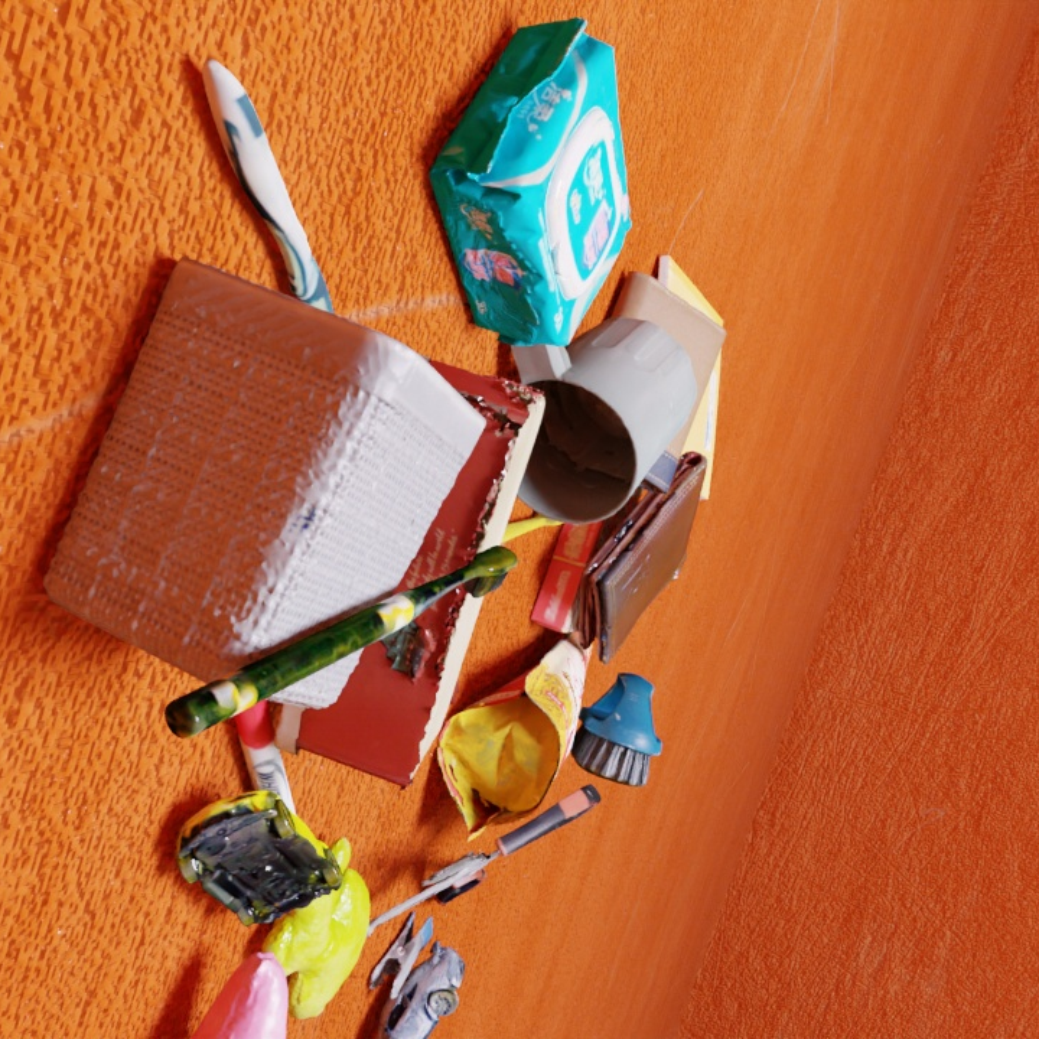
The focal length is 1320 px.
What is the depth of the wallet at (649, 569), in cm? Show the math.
Opposite edges: (707, 463), (577, 630)
True size: about 14.0 cm
Size in the image = sqrt((707 - 577)^2 + (630 - 463)^2) = 212 px
Depth = focal length * true size / size in the image = 1320 * 14.0 / 212 = 87.2 cm
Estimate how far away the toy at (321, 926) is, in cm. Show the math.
Opposite edges: (343, 838), (299, 1019)
True size: about 9.5 cm
Size in the image = sqrt((343 - 299)^2 + (1019 - 838)^2) = 186 px
Depth = focal length * true size / size in the image = 1320 * 9.5 / 186 = 67.4 cm
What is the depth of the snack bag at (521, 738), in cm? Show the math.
Opposite edges: (438, 763), (588, 658)
True size: about 12.1 cm
Size in the image = sqrt((588 - 438)^2 + (763 - 658)^2) = 183 px
Depth = focal length * true size / size in the image = 1320 * 12.1 / 183 = 87.3 cm
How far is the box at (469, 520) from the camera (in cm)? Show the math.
Opposite edges: (513, 380), (338, 761)
True size: about 17.6 cm
Size in the image = sqrt((513 - 338)^2 + (761 - 380)^2) = 419 px
Depth = focal length * true size / size in the image = 1320 * 17.6 / 419 = 55.4 cm
